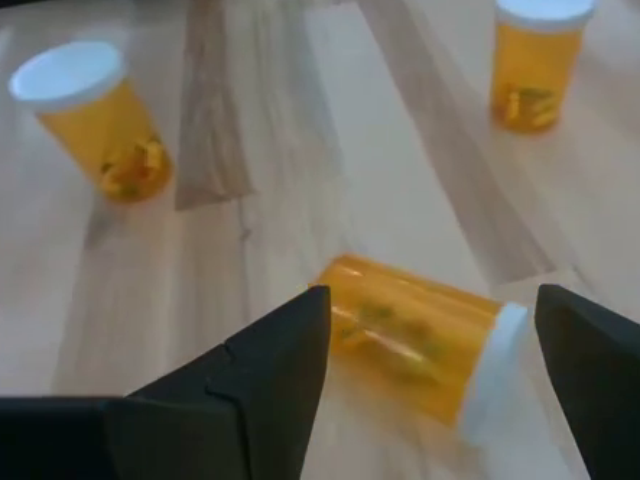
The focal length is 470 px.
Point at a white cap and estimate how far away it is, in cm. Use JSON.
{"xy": [68, 75], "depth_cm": 19.7}
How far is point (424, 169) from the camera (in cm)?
24.2
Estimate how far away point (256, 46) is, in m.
0.334
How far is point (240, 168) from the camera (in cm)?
25.2
